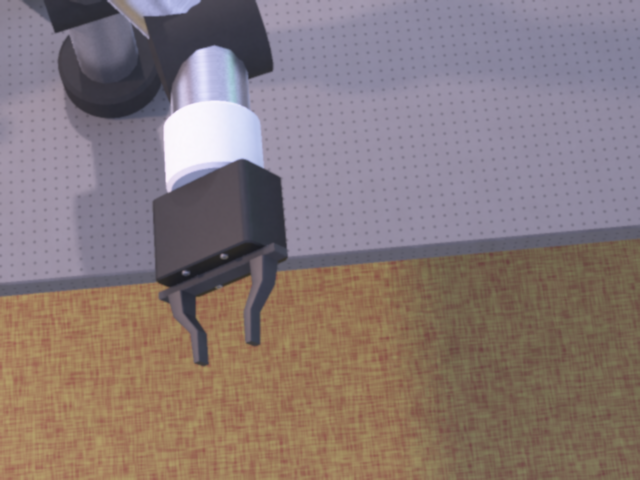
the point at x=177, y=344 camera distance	2.15 m
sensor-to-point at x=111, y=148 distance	1.36 m
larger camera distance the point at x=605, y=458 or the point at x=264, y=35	the point at x=605, y=458
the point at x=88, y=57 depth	1.31 m
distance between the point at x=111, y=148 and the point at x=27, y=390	0.85 m
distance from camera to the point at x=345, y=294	2.18 m
